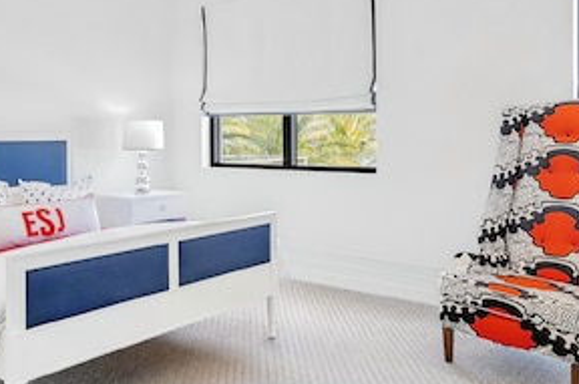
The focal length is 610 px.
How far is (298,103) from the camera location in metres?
4.96

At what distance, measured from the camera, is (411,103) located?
14.5 feet

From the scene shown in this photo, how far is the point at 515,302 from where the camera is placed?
292 cm

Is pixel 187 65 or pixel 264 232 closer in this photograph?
pixel 264 232

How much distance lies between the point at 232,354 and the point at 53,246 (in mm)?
1261

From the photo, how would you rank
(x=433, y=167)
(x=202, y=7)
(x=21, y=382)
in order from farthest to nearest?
(x=202, y=7) > (x=433, y=167) > (x=21, y=382)

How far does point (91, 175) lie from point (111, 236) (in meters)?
2.24

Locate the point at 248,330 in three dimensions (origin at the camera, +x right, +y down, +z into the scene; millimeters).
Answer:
(-256, 827, 3775)

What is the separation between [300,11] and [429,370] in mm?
2952

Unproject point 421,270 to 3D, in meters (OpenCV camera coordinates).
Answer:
(0.92, 0.54, 4.44)

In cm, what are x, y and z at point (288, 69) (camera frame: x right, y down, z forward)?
(-1, -102, 498)

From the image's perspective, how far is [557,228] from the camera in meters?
3.28

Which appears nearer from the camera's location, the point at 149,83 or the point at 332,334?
the point at 332,334

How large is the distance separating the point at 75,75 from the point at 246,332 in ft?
8.35

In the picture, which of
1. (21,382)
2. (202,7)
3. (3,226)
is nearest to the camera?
(21,382)

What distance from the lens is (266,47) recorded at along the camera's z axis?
508cm

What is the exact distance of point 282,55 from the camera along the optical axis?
500 centimetres

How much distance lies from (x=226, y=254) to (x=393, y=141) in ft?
5.91

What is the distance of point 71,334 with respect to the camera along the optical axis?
2526 mm

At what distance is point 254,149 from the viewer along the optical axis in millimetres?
5419

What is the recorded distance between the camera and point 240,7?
5176 mm

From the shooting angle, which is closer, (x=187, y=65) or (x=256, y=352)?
(x=256, y=352)

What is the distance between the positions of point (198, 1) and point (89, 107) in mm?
1414
